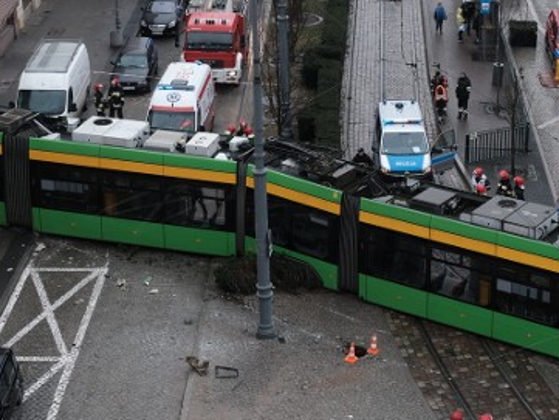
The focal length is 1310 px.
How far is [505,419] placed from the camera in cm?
2492

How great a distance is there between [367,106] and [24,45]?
1421 centimetres

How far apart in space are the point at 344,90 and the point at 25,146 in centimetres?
1464

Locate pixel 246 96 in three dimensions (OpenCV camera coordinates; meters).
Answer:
(-1.10, -3.84, 44.58)

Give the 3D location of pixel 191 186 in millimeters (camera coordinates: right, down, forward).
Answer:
(-2064, -554, 31151)

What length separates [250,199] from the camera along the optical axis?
30.8 meters

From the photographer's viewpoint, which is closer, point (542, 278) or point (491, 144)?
point (542, 278)

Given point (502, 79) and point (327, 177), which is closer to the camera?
point (327, 177)

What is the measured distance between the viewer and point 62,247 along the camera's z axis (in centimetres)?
3312

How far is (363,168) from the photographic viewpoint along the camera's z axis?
98.2ft

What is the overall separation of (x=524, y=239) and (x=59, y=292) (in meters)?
11.1

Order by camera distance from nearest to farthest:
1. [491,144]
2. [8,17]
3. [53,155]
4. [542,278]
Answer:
[542,278]
[53,155]
[491,144]
[8,17]

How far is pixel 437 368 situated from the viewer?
26808 millimetres

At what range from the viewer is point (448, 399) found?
25759 millimetres

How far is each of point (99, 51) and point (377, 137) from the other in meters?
14.6

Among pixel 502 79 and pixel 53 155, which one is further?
pixel 502 79

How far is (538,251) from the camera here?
25758 mm

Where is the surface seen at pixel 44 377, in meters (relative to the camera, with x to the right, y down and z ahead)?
(-4.73, 3.36, 27.25)

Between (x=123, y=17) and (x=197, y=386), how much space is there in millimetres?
29107

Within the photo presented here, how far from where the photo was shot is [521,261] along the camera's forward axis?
26.1 metres

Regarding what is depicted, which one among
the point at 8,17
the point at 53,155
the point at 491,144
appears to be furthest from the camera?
the point at 8,17

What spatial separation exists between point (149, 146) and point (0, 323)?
542cm

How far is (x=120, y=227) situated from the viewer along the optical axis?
3232 centimetres
